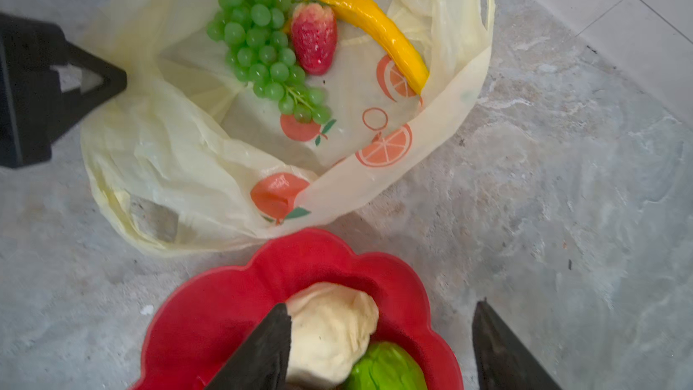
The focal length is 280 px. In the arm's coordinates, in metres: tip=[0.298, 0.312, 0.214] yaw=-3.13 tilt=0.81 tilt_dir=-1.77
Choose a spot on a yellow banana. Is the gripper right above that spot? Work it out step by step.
Yellow banana: at (381, 25)
Spot straight below the gripper: (334, 282)
Gap right in the image ≈ 0.044 m
Gap up in the image ≈ 0.265 m
Image right, in the arm's axes = (cos(yaw), sin(yaw)) = (cos(-3.13), sin(-3.13)) = (-1.000, -0.012)
Image up, in the arm's axes = (-sin(yaw), cos(yaw)) = (0.012, -1.000)
Move = gap right × image right + gap up × image up = 0.044 × (-1.000, -0.012) + 0.265 × (0.012, -1.000) = (-0.041, -0.266) m
New position = tip + move = (0.298, 0.312) + (-0.041, -0.266) = (0.257, 0.046) m
Length of the move = √((-0.041)² + (-0.266)²) = 0.269 m
Lined up (within 0.02 m)? 0.269 ≥ 0.02, so no
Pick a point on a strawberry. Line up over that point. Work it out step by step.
Strawberry: at (314, 37)
Spot straight below the gripper: (334, 282)
Gap right in the image ≈ -0.032 m
Gap up in the image ≈ 0.227 m
Image right, in the arm's axes = (cos(yaw), sin(yaw)) = (cos(-3.13), sin(-3.13)) = (-1.000, -0.012)
Image up, in the arm's axes = (-sin(yaw), cos(yaw)) = (0.012, -1.000)
Move = gap right × image right + gap up × image up = -0.032 × (-1.000, -0.012) + 0.227 × (0.012, -1.000) = (0.035, -0.227) m
New position = tip + move = (0.298, 0.312) + (0.035, -0.227) = (0.333, 0.085) m
Length of the move = √(0.035² + (-0.227)²) = 0.230 m
Lined up before moving (within 0.02 m)? 0.230 ≥ 0.02, so no
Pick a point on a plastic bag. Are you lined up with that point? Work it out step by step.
Plastic bag: at (186, 155)
Spot straight below the gripper: (334, 282)
Gap right in the image ≈ -0.117 m
Gap up in the image ≈ 0.086 m
Image right, in the arm's axes = (cos(yaw), sin(yaw)) = (cos(-3.13), sin(-3.13)) = (-1.000, -0.012)
Image up, in the arm's axes = (-sin(yaw), cos(yaw)) = (0.012, -1.000)
Move = gap right × image right + gap up × image up = -0.117 × (-1.000, -0.012) + 0.086 × (0.012, -1.000) = (0.118, -0.085) m
New position = tip + move = (0.298, 0.312) + (0.118, -0.085) = (0.416, 0.227) m
Length of the move = √(0.118² + (-0.085)²) = 0.145 m
Lined up (within 0.02 m)? 0.145 ≥ 0.02, so no
